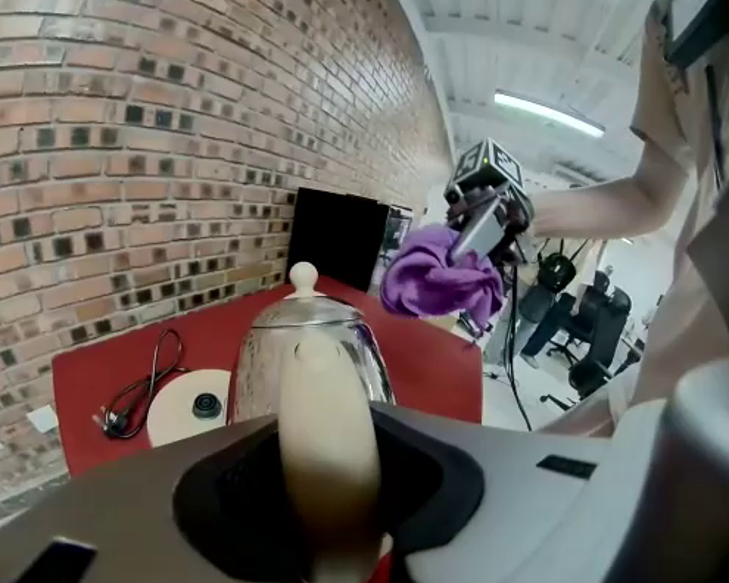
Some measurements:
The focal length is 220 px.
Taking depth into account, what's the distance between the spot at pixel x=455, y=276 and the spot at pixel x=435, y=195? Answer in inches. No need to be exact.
approx. 68 inches
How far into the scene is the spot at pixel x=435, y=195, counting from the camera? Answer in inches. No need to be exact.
approx. 66 inches
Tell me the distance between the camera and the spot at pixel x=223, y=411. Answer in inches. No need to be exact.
approx. 9 inches
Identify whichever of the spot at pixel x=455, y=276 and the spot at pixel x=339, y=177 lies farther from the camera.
the spot at pixel x=339, y=177
